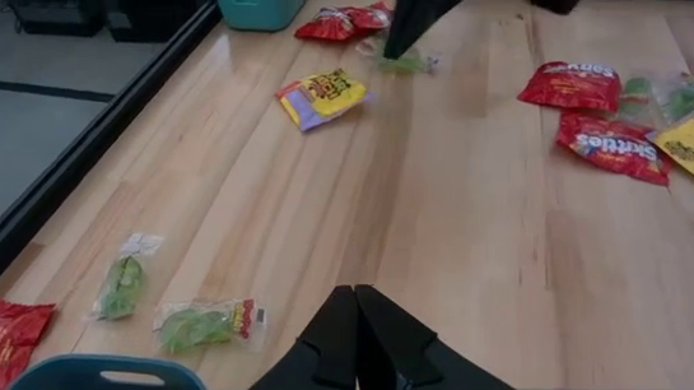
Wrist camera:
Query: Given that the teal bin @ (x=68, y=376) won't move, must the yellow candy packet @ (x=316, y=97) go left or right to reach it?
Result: left
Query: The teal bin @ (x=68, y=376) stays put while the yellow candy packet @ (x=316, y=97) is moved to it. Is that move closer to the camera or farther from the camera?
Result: closer
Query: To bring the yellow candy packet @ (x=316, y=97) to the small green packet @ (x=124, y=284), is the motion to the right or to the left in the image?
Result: left
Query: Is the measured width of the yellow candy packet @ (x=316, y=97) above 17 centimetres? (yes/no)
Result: No
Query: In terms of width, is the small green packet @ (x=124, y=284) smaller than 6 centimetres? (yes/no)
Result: Yes
